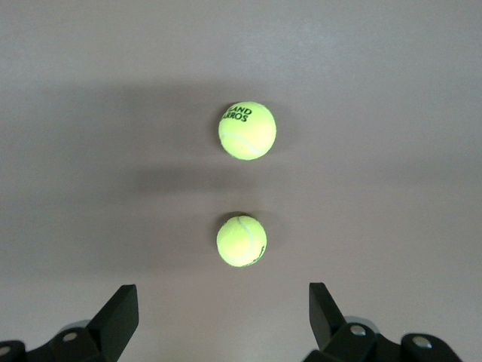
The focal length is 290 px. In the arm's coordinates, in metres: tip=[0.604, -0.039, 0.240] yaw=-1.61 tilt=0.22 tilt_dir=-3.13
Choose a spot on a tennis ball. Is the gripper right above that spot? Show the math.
Tennis ball: at (246, 124)
Where the gripper would land: (230, 167)
Error right in the picture: about 0.020 m
Error up in the picture: about 0.065 m
Picture right, in the arm's axes = (cos(yaw), sin(yaw)) = (cos(-1.61), sin(-1.61)) = (-0.039, -0.999)
Picture up, in the arm's axes = (-sin(yaw), cos(yaw)) = (0.999, -0.039)
Move = error right * picture right + error up * picture up = 0.020 * (-0.039, -0.999) + 0.065 * (0.999, -0.039) = (0.064, -0.023) m
New position = tip + move = (0.604, -0.039) + (0.064, -0.023) = (0.668, -0.062) m
Length of the move = sqrt(0.064^2 + (-0.023)^2) = 0.068 m
Lined up (within 0.02 m)? 0.068 >= 0.02, so no
